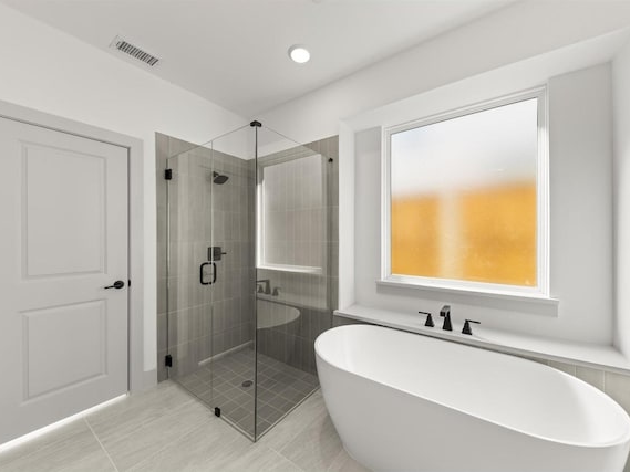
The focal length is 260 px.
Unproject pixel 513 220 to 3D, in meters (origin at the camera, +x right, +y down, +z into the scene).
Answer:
(1.42, -0.11, 1.83)

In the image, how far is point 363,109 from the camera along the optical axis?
7.10ft

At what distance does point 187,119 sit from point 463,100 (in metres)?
2.42

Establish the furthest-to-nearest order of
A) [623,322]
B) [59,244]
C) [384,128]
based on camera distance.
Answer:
1. [384,128]
2. [59,244]
3. [623,322]

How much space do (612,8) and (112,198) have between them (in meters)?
3.30

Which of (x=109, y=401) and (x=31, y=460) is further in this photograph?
(x=109, y=401)

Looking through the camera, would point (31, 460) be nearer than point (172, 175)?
Yes

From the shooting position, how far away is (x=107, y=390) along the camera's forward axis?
6.74 feet

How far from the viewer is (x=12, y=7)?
1648mm

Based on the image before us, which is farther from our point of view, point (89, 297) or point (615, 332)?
point (89, 297)

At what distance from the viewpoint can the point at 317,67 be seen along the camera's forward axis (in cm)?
217

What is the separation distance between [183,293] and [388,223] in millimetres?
1937

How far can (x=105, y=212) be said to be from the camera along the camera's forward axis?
6.72ft

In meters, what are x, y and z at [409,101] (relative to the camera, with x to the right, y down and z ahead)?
(0.72, -1.03, 1.97)

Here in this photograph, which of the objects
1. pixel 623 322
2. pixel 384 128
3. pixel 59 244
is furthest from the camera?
pixel 384 128

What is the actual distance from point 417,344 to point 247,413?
1.26 meters

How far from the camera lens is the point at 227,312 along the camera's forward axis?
2059 mm

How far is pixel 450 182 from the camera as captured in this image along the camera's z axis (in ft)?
6.82

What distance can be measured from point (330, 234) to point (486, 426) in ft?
5.53

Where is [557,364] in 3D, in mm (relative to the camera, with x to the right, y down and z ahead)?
(1371, 725, 1442)

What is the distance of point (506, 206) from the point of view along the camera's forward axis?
1859 mm

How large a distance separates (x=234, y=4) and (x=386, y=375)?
2.65 metres

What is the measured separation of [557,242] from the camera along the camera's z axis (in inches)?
64.1
